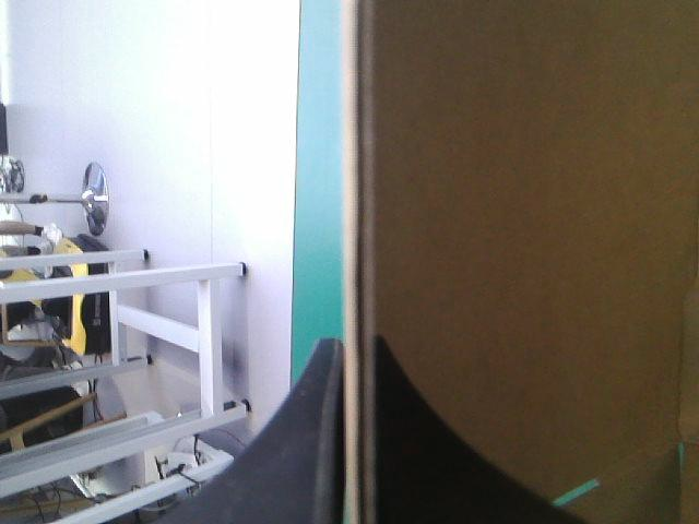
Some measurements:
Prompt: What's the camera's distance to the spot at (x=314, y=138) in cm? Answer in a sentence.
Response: The z-distance from the camera to the spot at (x=314, y=138) is 58.0 centimetres.

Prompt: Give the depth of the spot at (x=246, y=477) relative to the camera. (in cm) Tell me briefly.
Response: The depth at the spot at (x=246, y=477) is 6.8 centimetres.

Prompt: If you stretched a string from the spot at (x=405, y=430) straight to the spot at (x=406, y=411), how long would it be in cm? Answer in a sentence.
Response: The spot at (x=405, y=430) and the spot at (x=406, y=411) are 0.6 centimetres apart.

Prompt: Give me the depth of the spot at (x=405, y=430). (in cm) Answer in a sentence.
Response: Measured from the camera, the spot at (x=405, y=430) is 7.9 centimetres away.

